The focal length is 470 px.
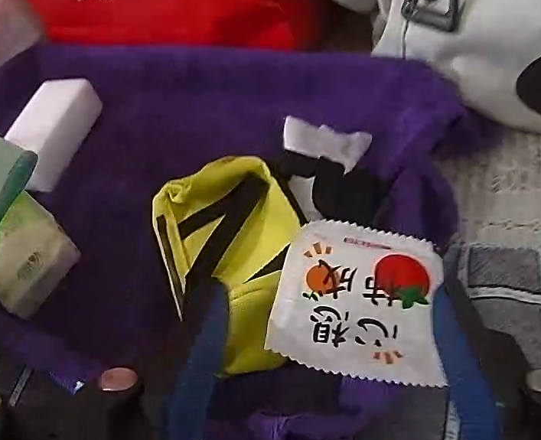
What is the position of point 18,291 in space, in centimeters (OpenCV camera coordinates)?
(-13.5, 4.0, 22.4)

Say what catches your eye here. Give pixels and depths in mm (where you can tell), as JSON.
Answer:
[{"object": "purple towel", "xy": [184, 108], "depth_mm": 302}, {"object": "snack packet", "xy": [360, 307]}, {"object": "sponge", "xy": [58, 131], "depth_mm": 287}]

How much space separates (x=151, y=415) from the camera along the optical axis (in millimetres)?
74

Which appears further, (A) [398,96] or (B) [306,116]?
(B) [306,116]

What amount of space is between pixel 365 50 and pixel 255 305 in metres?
0.208

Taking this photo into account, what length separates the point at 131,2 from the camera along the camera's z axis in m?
0.285

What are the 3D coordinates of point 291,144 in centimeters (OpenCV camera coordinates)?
(1.2, -4.2, 25.8)

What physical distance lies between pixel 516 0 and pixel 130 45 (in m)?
0.255

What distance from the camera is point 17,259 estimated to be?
0.758 ft

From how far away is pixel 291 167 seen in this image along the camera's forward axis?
211 millimetres

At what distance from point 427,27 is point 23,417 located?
237 millimetres

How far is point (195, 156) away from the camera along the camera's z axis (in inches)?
10.90

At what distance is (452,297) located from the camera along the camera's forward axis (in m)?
0.103

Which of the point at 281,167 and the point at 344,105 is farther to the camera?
the point at 344,105

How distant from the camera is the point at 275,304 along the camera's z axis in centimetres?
16.6

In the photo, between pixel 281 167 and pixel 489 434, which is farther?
pixel 281 167

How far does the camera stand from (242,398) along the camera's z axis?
18.9 centimetres
